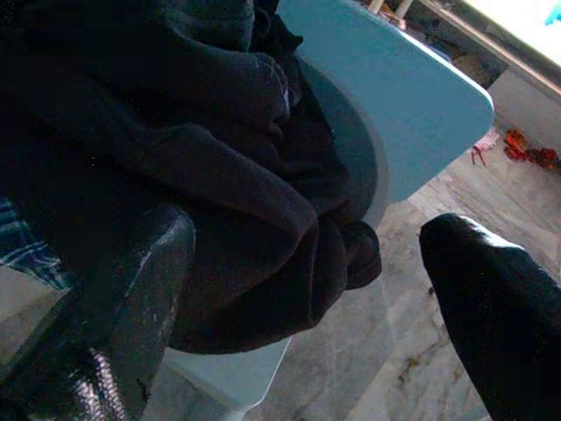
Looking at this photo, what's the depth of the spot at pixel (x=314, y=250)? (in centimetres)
18.3cm from the camera.

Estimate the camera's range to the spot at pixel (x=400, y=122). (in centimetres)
The camera is 42.6cm from the spot at pixel (x=400, y=122).

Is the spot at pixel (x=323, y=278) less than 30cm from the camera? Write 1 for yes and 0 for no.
1

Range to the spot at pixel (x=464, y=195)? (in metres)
1.374m from the camera.

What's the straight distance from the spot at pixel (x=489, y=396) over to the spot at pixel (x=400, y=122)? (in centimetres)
Somewhere around 39.6cm.

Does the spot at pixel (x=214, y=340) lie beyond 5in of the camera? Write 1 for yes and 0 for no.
1

